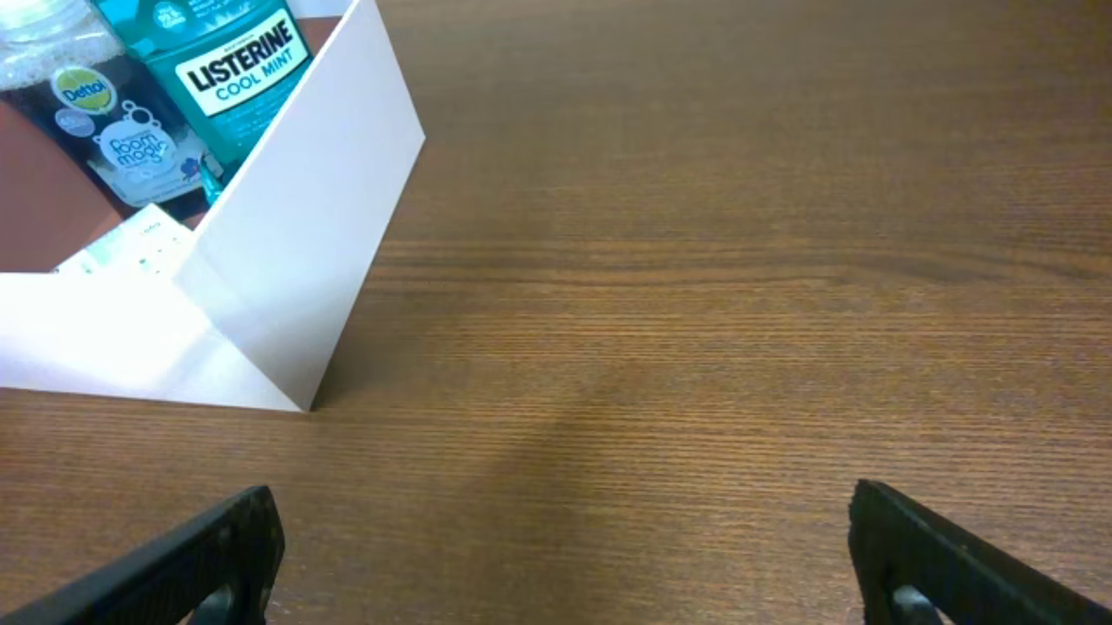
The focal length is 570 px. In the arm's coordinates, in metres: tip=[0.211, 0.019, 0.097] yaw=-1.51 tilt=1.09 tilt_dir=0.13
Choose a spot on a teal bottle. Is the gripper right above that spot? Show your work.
Teal bottle: pixel (221, 49)
Where the gripper would land: (594, 623)
Gap right in the picture ~ -0.149 m
Gap up in the picture ~ 0.209 m
Picture right, in the arm's axes = (cos(yaw), sin(yaw)) = (cos(-1.51), sin(-1.51)) = (0.061, -0.998)
Picture up, in the arm's axes = (-sin(yaw), cos(yaw)) = (0.998, 0.061)
Move = gap right * picture right + gap up * picture up = -0.149 * (0.061, -0.998) + 0.209 * (0.998, 0.061) = (0.199, 0.161) m
New position = tip + move = (0.211, 0.019) + (0.199, 0.161) = (0.410, 0.180) m
Length of the move = sqrt(0.199**2 + 0.161**2) = 0.256 m
Lined up (within 0.02 m)? 0.256 >= 0.02, so no
